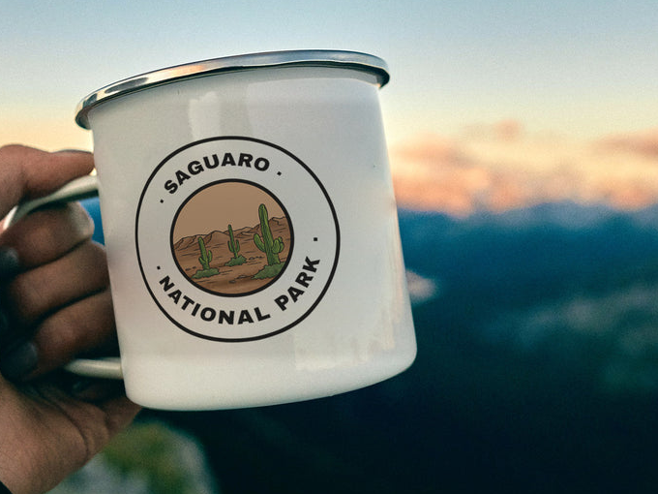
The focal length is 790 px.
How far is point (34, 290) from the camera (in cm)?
28.0
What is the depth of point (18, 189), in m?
0.279
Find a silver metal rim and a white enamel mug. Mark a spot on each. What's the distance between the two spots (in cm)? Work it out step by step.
Silver metal rim: at (235, 66), depth ≈ 19.8 cm
White enamel mug: at (249, 229), depth ≈ 19.9 cm
Gap in the image plane ≈ 4.1 cm
Depth gap = 19.9 - 19.8 = 0.1 cm
Distance = sqrt(gap in the image plane^2 + depth gap^2) = sqrt(4.1^2 + 0.1^2) = 4.1 cm
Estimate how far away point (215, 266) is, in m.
0.201
